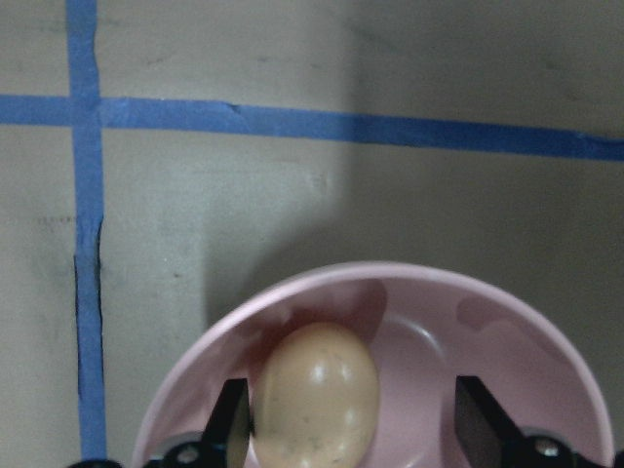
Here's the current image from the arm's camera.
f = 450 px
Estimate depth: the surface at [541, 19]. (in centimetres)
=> 15.5 centimetres
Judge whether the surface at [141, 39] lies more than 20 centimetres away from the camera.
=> Nope
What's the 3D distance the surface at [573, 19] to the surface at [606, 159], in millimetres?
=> 51 millimetres
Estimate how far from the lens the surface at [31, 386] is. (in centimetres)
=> 17.3 centimetres
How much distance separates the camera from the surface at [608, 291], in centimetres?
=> 17.6 centimetres
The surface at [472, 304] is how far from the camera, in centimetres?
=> 15.1 centimetres
